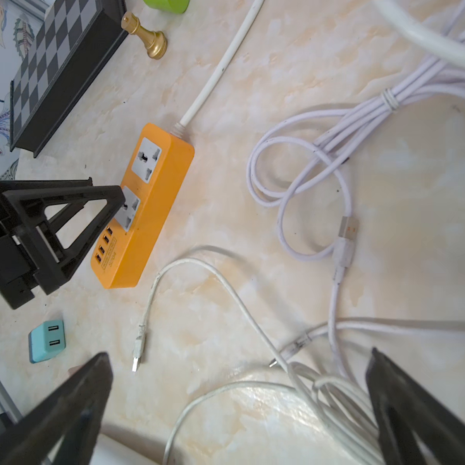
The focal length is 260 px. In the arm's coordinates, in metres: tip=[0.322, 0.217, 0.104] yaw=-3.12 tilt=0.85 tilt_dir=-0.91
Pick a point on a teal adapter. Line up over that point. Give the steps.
Teal adapter: at (47, 341)
Going straight down, the gripper lands at: (319, 329)
Gap right in the image ≈ -0.353 m
Gap up in the image ≈ -0.052 m
Image right, in the arm's axes = (cos(yaw), sin(yaw)) = (cos(-3.12), sin(-3.12)) = (-1.000, -0.022)
Image up, in the arm's axes = (-sin(yaw), cos(yaw)) = (0.022, -1.000)
Move = gap right × image right + gap up × image up = -0.353 × (-1.000, -0.022) + (-0.052) × (0.022, -1.000) = (0.352, 0.060) m
Goal = tip + move = (0.322, 0.217) + (0.352, 0.060) = (0.674, 0.277) m
Distance to move = √(0.352² + 0.060²) = 0.357 m
Already lined up (within 0.02 m)? 0.357 ≥ 0.02, so no
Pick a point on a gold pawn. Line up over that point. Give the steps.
Gold pawn: at (155, 41)
Going straight down, the gripper lands at: (319, 329)
Gap right in the image ≈ -0.164 m
Gap up in the image ≈ 0.271 m
Image right, in the arm's axes = (cos(yaw), sin(yaw)) = (cos(-3.12), sin(-3.12)) = (-1.000, -0.022)
Image up, in the arm's axes = (-sin(yaw), cos(yaw)) = (0.022, -1.000)
Move = gap right × image right + gap up × image up = -0.164 × (-1.000, -0.022) + 0.271 × (0.022, -1.000) = (0.170, -0.267) m
Goal = tip + move = (0.322, 0.217) + (0.170, -0.267) = (0.492, -0.050) m
Distance to move = √(0.170² + (-0.267)²) = 0.317 m
Already lined up (within 0.02 m)? 0.317 ≥ 0.02, so no
